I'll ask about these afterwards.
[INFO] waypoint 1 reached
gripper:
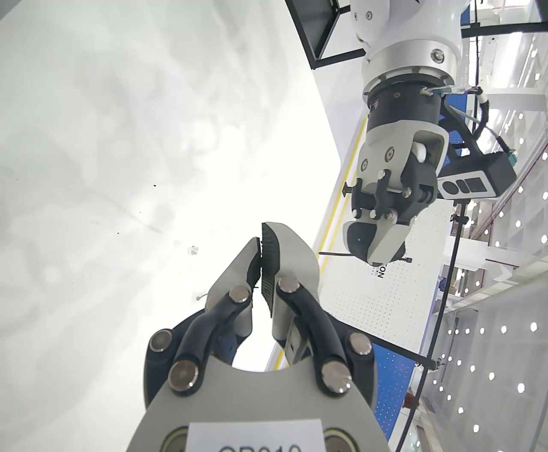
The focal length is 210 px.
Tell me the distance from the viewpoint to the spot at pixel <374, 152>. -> The spot at pixel <374, 152> lies at roughly 182 mm from the camera.
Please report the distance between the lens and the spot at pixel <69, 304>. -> The camera sees the spot at pixel <69, 304> at a depth of 183 mm.
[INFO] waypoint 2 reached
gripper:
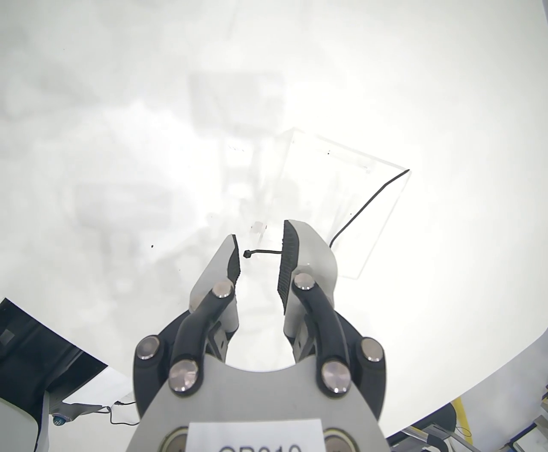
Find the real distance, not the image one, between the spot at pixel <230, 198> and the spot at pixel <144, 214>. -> Measured in 3D, the distance from the spot at pixel <230, 198> to the spot at pixel <144, 214> is 71 mm.
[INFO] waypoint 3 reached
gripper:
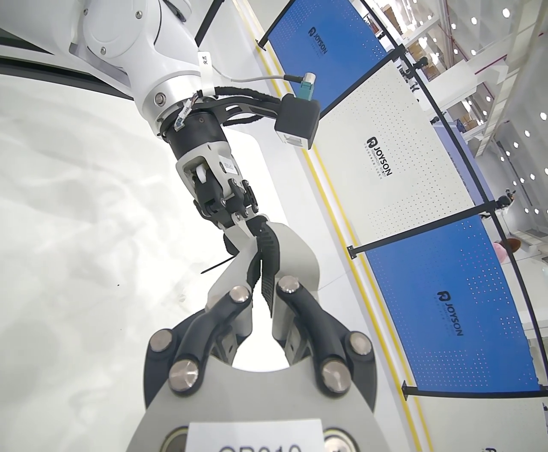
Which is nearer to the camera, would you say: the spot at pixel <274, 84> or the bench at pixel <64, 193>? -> In this photo, of the spot at pixel <274, 84> and the bench at pixel <64, 193>, the one closer to the camera is the bench at pixel <64, 193>.
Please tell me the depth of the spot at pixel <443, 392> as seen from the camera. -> The distance between the lens and the spot at pixel <443, 392> is 1665 mm.
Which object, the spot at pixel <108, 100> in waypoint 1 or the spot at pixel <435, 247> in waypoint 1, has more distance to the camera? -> Ranking the spot at pixel <108, 100> in waypoint 1 and the spot at pixel <435, 247> in waypoint 1 by depth, the farther comes out as the spot at pixel <435, 247> in waypoint 1.
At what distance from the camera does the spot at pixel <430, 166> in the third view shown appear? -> In camera coordinates, the spot at pixel <430, 166> in the third view shown has a depth of 1451 mm.
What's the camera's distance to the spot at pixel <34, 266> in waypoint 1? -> Seen from the camera, the spot at pixel <34, 266> in waypoint 1 lies at a depth of 158 mm.
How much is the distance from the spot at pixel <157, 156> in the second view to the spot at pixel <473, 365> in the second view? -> The actual distance between the spot at pixel <157, 156> in the second view and the spot at pixel <473, 365> in the second view is close to 580 mm.
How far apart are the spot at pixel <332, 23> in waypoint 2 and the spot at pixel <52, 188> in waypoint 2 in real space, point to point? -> Between the spot at pixel <332, 23> in waypoint 2 and the spot at pixel <52, 188> in waypoint 2, the distance is 239 mm.
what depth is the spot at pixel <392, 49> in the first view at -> The camera sees the spot at pixel <392, 49> in the first view at a depth of 154 mm.
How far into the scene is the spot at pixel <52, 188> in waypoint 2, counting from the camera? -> Seen from the camera, the spot at pixel <52, 188> in waypoint 2 lies at a depth of 150 mm.
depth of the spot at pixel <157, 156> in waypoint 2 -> Seen from the camera, the spot at pixel <157, 156> in waypoint 2 lies at a depth of 154 mm.
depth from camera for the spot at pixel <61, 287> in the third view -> The scene depth at the spot at pixel <61, 287> in the third view is 251 mm.
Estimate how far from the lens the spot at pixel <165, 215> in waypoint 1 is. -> The camera is separated from the spot at pixel <165, 215> in waypoint 1 by 237 mm.
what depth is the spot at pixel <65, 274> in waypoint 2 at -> The spot at pixel <65, 274> in waypoint 2 appears at a camera distance of 178 mm.
